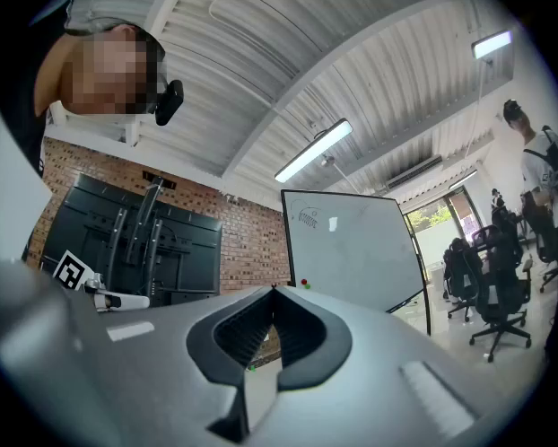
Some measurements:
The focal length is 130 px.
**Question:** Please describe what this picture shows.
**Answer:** The picture shows a wide-angle view from behind a gripper in an indoor room, with a person leaning in at the upper left, a whiteboard, a brick-patterned wall, and another person near office chairs on the right.

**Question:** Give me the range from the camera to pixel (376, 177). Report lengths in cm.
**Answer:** 215 centimeters

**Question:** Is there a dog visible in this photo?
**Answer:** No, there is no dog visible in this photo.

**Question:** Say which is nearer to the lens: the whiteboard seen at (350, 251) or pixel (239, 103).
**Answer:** The whiteboard seen at (350, 251)

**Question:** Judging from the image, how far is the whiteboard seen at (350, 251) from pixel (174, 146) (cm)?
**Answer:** 216 centimeters

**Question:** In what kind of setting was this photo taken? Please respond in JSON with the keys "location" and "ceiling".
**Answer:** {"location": "indoor workspace", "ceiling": "white corrugated panels with beams"}

